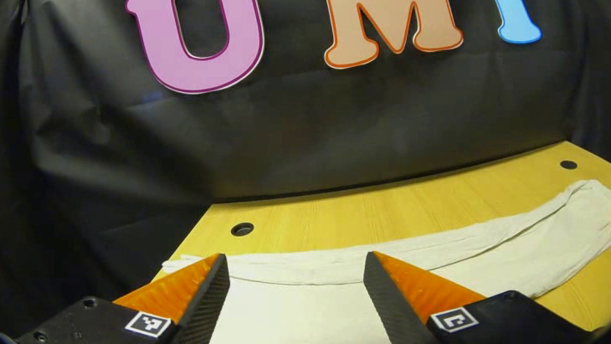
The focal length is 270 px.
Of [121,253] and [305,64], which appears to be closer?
[305,64]

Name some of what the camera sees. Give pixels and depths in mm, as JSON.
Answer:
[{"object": "black cloth wall", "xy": [279, 120], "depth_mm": 514}, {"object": "yellow wood-grain tabletop", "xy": [454, 196], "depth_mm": 498}]

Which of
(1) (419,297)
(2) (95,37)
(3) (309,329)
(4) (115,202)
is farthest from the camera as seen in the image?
(4) (115,202)

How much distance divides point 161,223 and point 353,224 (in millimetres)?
475

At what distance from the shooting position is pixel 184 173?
1.869ft

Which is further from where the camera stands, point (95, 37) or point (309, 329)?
point (95, 37)

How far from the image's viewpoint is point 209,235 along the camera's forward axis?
1.713 ft

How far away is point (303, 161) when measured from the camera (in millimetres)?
565

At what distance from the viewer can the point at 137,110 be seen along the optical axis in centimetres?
48.1

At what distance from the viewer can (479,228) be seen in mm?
386

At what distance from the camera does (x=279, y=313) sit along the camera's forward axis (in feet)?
1.054

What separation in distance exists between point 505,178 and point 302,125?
0.487 meters

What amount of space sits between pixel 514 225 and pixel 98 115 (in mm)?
880

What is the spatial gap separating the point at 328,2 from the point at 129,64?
1.408 feet

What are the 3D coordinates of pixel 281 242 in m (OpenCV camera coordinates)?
(-0.043, 0.148, 0.476)

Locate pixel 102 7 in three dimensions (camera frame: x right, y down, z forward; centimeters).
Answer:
(-44.5, -38.9, 34.6)

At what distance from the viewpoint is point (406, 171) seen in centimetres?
58.3

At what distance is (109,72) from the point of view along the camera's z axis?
0.425 meters
